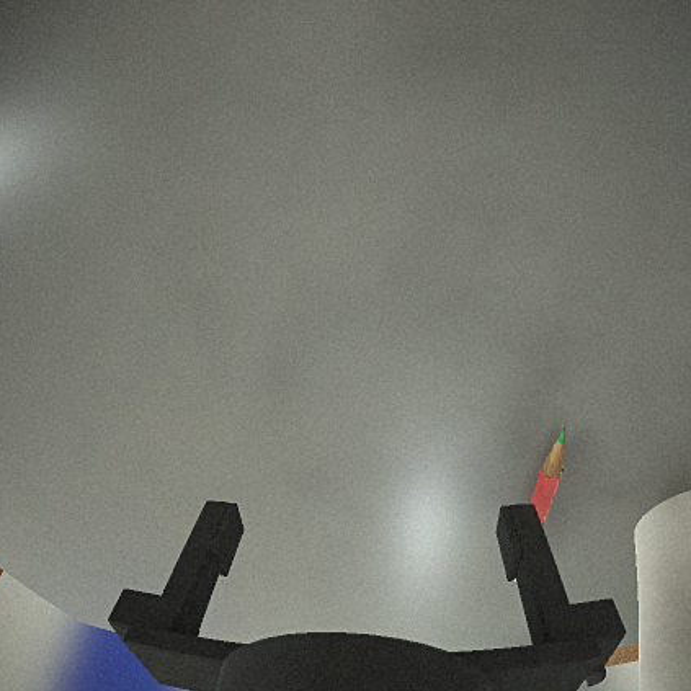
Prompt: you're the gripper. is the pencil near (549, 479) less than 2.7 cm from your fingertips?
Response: No

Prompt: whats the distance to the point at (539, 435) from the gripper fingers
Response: approx 6.1 cm

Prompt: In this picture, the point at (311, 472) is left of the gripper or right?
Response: Left.

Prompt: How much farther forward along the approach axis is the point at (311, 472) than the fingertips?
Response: 2.5 cm or so.

